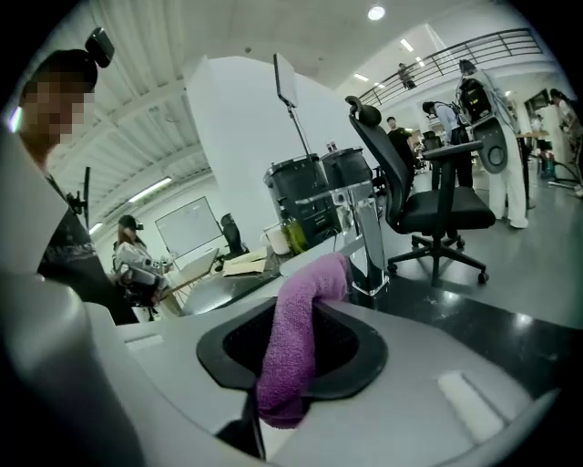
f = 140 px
<question>As seen in the photo, which lies farther from the camera: the spot at pixel (355, 171) or the spot at pixel (418, 219)?</question>
<answer>spot at pixel (355, 171)</answer>
<question>For this image, determine the depth of the spot at pixel (211, 158). Measure in mm. Just the number.</question>
<answer>784</answer>
<question>Does the spot at pixel (260, 212) fall at a range of less than 500 mm from the camera? Reply YES or NO.</question>
<answer>NO.</answer>
<question>What is the depth separation between the spot at pixel (295, 232) and the spot at pixel (309, 208), the farther of the two (mm)? Just the number.</question>
<answer>857</answer>
